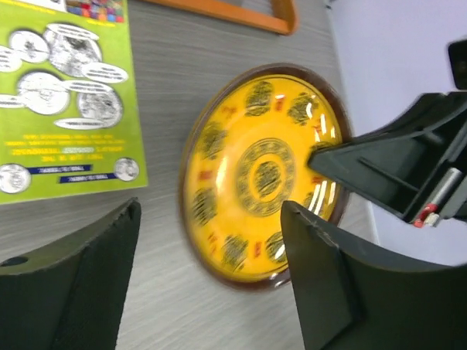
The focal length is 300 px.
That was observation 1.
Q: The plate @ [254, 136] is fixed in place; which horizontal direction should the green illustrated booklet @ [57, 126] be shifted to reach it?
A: right
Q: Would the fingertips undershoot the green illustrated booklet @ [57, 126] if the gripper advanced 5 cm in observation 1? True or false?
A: True.
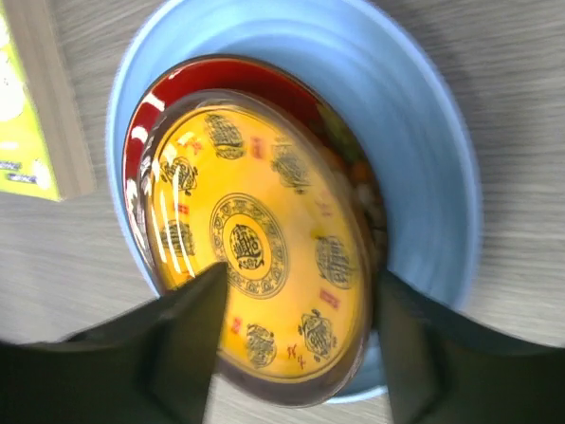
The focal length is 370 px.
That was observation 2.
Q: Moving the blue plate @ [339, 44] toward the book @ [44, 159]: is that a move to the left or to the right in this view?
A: left
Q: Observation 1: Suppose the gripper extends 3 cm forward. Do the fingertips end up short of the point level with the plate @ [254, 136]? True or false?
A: True.
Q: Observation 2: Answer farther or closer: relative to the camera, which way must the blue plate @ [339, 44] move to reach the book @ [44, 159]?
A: farther
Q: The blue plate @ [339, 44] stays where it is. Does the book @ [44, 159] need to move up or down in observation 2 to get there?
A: up
